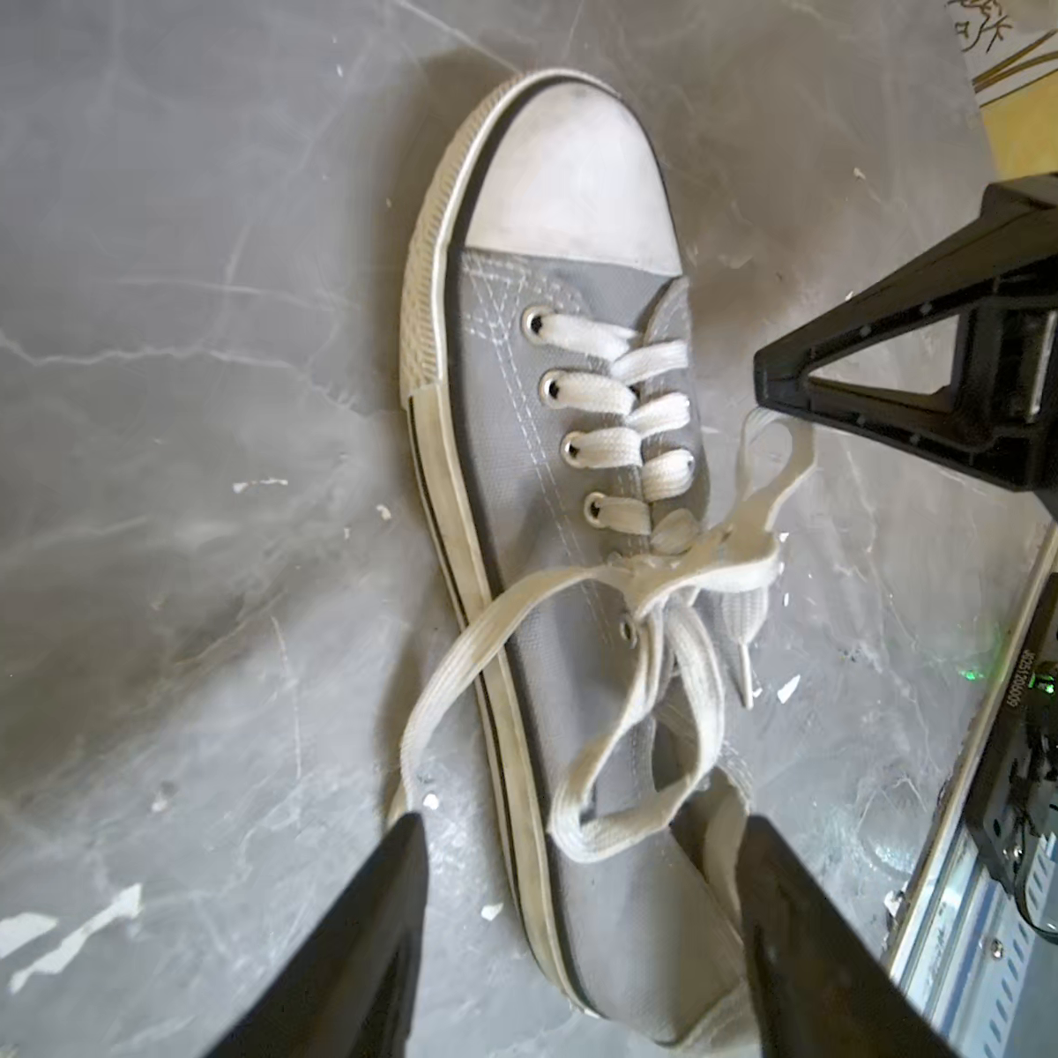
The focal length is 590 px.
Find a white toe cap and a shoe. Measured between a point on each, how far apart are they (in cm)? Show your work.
White toe cap: at (572, 200), depth ≈ 15.4 cm
Shoe: at (543, 317), depth ≈ 15.2 cm
Gap in the image plane ≈ 3.0 cm
Depth gap = 15.4 - 15.2 = 0.2 cm
Straight-line distance = sqrt(gap in the image plane^2 + depth gap^2) = sqrt(3.0^2 + 0.2^2) = 3.0 cm
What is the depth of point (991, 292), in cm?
14.7
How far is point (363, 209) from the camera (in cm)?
16.6
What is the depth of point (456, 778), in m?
0.171
